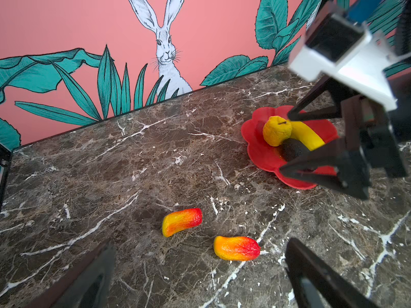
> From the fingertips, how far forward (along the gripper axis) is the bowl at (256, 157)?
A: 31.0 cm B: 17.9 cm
A
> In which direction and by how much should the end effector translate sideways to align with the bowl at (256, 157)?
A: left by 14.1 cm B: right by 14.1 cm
B
